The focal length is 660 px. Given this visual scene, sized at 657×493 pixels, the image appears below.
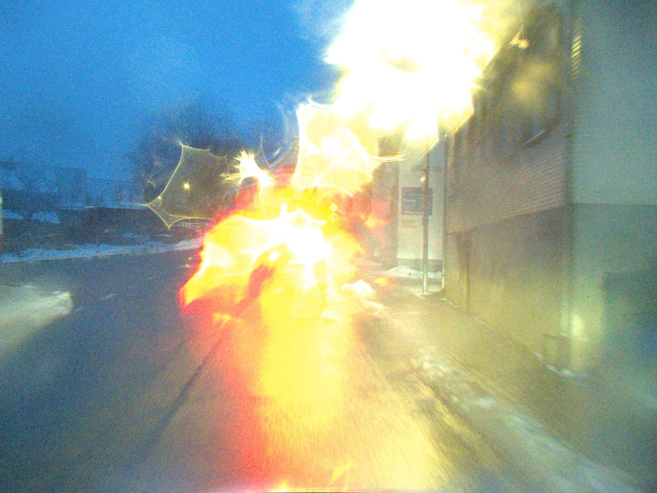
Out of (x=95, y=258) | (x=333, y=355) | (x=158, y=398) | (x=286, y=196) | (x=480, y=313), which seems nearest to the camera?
(x=158, y=398)

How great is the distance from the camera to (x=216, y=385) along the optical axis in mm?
7105

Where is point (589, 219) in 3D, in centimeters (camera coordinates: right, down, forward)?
(291, -29, 748)

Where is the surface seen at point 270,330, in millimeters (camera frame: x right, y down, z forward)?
(-978, 1350, 11173)

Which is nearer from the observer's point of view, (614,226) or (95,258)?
(614,226)

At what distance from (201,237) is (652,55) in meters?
45.5

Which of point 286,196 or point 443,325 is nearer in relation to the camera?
point 443,325

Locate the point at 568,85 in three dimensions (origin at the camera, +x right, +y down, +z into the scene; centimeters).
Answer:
(283, -182, 792)

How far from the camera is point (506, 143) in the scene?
10.9m

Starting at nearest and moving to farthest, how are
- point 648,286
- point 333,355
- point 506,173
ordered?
point 648,286
point 333,355
point 506,173

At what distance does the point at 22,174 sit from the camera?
46631mm

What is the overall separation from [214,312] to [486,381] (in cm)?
804

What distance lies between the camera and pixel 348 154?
52805 mm

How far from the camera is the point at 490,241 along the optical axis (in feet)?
38.3

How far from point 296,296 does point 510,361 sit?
31.2ft

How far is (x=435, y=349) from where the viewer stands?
350 inches

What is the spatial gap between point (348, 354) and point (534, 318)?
257cm

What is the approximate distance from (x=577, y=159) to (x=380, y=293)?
9.91 meters

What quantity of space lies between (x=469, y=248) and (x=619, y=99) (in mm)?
6624

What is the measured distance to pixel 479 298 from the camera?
12605 millimetres

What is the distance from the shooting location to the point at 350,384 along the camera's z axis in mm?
7460

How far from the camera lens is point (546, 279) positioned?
860cm
